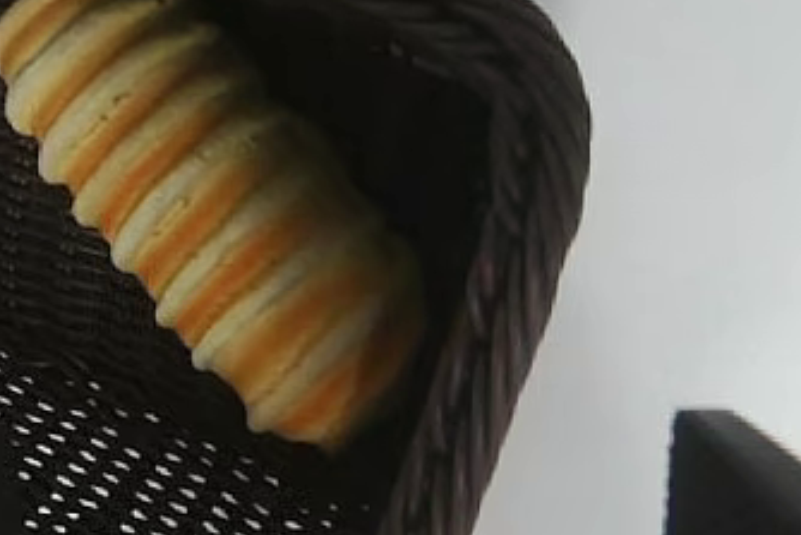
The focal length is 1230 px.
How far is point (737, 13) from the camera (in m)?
0.29
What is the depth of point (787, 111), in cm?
29.1
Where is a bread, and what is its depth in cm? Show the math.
Location: (219, 195)
Edge pixels: (123, 268), (303, 121)
Size in pixels = sqrt((303 - 123)^2 + (268 - 121)^2) = 232 px
Real size: about 5.9 cm
Depth = focal length * real size / size in pixels = 1230 * 5.9 / 232 = 31.3 cm
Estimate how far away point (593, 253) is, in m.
0.31
